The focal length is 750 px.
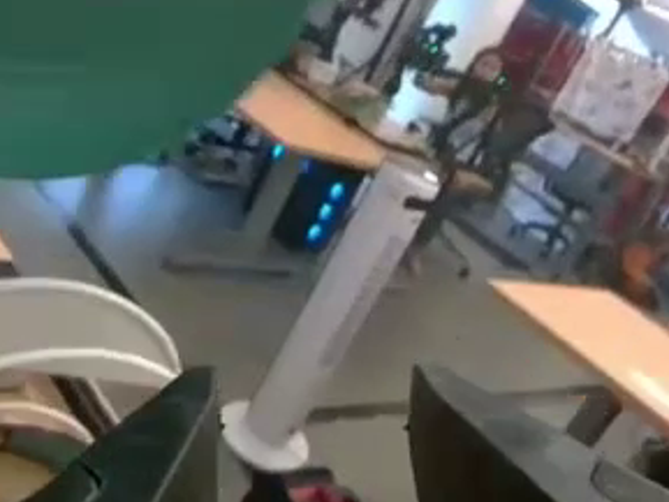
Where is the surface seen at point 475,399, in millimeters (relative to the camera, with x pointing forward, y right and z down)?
(93, 17, 18)

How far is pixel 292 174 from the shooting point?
3100mm

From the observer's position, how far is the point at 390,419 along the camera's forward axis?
2720mm

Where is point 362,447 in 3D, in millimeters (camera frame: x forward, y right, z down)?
(2453, 86, 639)

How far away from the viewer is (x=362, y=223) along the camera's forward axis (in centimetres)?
195.1

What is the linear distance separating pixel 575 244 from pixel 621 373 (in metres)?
3.770

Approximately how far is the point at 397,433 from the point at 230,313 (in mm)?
763

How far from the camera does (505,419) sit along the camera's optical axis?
88 mm

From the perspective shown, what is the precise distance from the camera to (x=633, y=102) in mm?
5090

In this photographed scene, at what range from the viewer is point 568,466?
7.6 centimetres

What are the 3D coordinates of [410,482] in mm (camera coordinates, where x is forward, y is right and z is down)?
(2403, 238, 734)

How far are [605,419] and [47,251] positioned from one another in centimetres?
190.8

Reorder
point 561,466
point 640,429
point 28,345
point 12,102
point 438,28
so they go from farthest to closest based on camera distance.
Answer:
point 438,28 → point 640,429 → point 28,345 → point 12,102 → point 561,466

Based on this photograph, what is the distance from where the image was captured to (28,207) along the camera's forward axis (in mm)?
2889

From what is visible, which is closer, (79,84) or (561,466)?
(561,466)

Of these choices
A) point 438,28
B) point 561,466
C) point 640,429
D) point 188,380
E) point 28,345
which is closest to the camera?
point 561,466

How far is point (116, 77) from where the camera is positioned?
281 millimetres

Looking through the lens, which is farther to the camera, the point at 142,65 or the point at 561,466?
the point at 142,65

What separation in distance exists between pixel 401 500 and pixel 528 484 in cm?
234.2

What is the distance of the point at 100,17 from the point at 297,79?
3.542 metres

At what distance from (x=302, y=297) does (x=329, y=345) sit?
124.8 cm

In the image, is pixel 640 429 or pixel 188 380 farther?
pixel 640 429

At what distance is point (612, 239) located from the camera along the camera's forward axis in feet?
16.958
